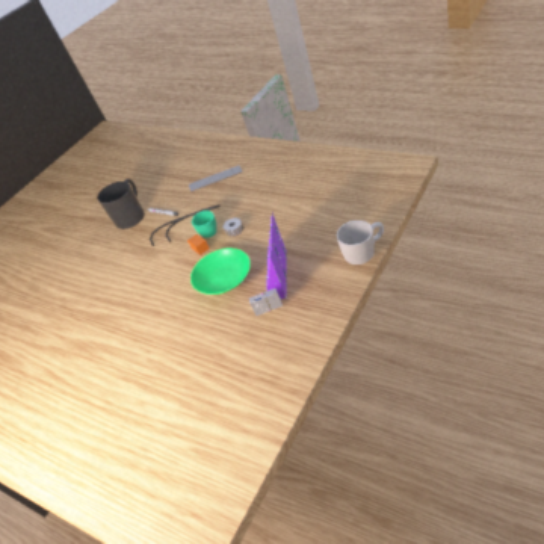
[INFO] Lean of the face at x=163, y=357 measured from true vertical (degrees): 90 degrees
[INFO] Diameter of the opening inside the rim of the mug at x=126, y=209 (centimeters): 8cm
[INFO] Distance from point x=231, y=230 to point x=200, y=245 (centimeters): 8cm
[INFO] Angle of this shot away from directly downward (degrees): 46 degrees
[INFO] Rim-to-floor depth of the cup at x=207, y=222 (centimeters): 4cm
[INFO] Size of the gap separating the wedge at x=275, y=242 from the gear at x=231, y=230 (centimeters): 11cm
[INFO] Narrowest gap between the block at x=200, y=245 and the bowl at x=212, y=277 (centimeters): 4cm
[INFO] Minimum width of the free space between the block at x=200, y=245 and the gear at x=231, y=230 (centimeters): 5cm
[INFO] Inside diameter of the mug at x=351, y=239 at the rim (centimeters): 7cm
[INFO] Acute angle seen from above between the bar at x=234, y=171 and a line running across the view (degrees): 16 degrees
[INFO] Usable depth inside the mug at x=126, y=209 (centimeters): 8cm
